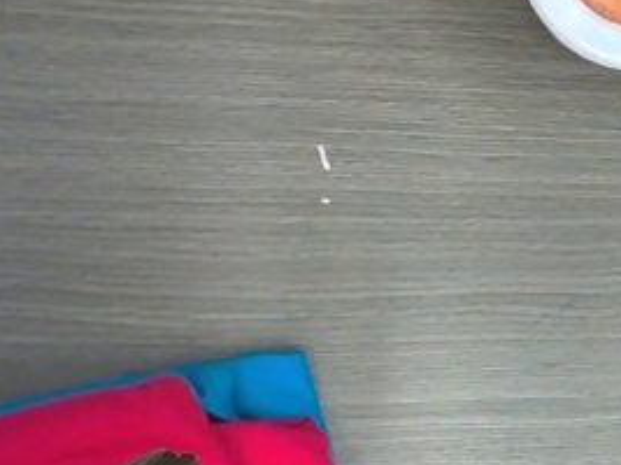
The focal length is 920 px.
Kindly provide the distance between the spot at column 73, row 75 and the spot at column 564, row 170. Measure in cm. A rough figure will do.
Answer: About 20 centimeters.
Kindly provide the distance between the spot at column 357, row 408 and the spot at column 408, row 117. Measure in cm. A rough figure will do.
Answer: About 12 centimeters.
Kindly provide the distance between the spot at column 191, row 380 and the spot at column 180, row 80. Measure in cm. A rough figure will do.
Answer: About 12 centimeters.
